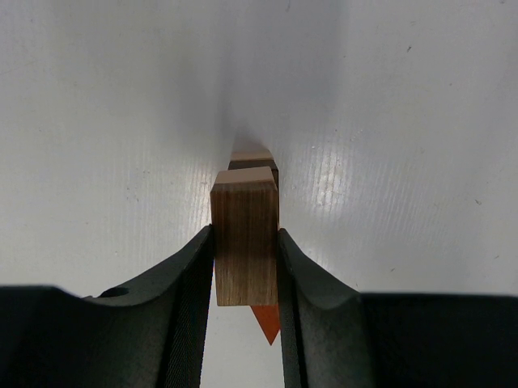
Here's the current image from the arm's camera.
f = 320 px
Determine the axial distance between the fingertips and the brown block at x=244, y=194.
0.009 meters
